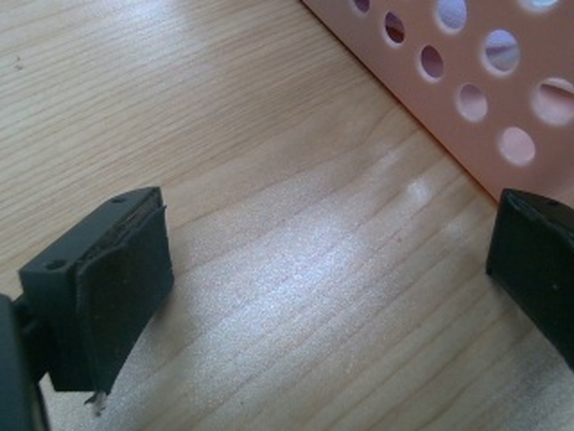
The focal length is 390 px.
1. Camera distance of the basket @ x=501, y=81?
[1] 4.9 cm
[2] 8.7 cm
2
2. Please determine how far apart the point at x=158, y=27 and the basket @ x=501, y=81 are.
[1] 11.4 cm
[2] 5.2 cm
1
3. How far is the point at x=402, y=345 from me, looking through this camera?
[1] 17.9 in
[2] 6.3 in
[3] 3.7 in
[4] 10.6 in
3
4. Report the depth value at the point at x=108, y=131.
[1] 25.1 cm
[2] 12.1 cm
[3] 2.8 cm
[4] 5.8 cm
2
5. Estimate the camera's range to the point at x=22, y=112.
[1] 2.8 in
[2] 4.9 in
2
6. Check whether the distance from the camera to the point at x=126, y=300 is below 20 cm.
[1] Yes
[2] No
1
